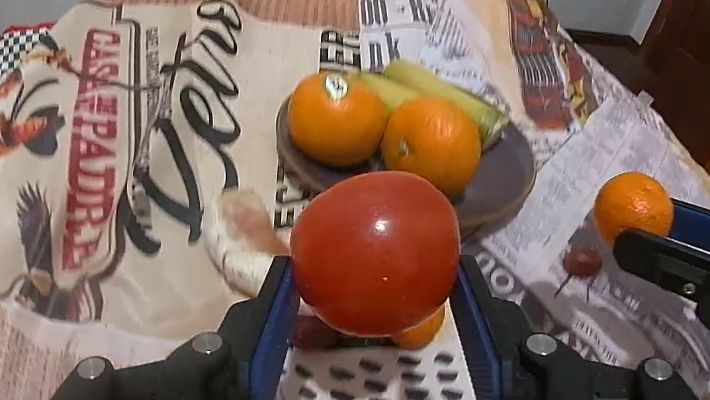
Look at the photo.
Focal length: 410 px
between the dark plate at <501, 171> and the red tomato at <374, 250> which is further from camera The dark plate is farther.
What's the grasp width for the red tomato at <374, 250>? I'd estimate 1.8 inches.
